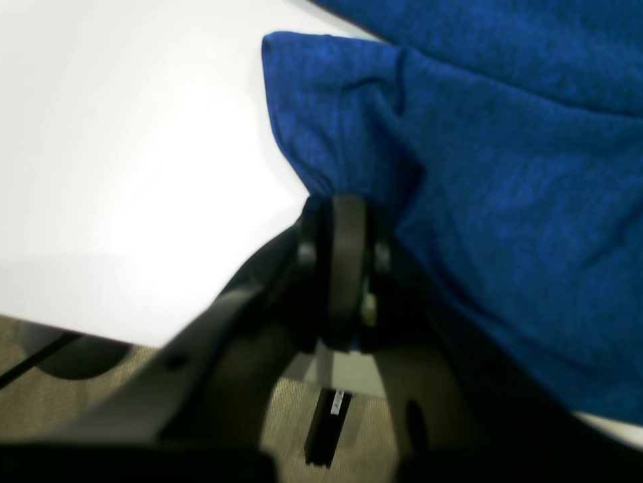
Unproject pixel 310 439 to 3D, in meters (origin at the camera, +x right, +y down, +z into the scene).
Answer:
(-0.026, 0.480, 0.878)

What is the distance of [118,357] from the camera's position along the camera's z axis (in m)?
0.817

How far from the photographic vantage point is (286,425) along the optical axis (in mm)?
889

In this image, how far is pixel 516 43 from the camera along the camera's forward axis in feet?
0.459

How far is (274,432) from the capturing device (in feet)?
2.913

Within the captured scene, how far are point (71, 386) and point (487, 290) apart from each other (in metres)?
0.977

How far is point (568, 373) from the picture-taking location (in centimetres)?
15.2

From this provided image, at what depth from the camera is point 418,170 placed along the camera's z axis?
0.461 ft

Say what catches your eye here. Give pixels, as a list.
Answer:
- blue cloth [509,202]

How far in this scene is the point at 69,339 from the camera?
76.0 centimetres

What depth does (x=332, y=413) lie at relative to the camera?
0.867 metres

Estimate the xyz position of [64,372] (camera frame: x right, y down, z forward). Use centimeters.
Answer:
(-55.1, 28.2, 80.5)
